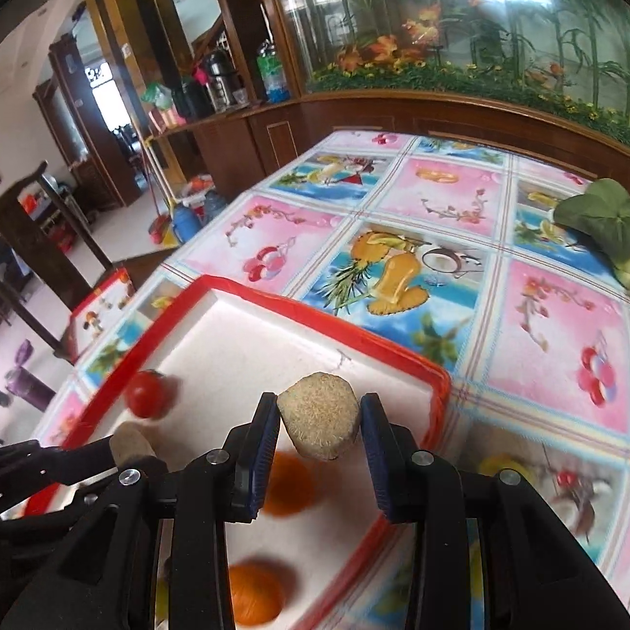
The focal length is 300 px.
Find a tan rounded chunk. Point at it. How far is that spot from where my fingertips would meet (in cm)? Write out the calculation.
Where the fingertips would meet: at (318, 405), depth ≈ 12.9 cm
Tan rounded chunk: at (319, 417), depth ≈ 10.6 cm
Forward = object depth − fingertip depth = 10.6 − 12.9 = -2.3 cm
Right of the fingertips ≈ 0.0 cm
Down from the fingertips ≈ -0.2 cm
Straight-line distance = √(forward² + right² + down²) = √((-2.3)² + 0.0² + (-0.2)²) = 2.3 cm
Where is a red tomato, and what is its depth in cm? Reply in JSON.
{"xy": [148, 394], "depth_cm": 17.0}
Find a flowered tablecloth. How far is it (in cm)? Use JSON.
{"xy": [552, 330], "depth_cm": 16.3}
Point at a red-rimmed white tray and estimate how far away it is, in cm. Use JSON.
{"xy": [324, 318], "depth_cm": 17.2}
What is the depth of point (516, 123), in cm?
64.2
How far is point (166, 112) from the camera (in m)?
1.205
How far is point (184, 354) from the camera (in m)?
0.213
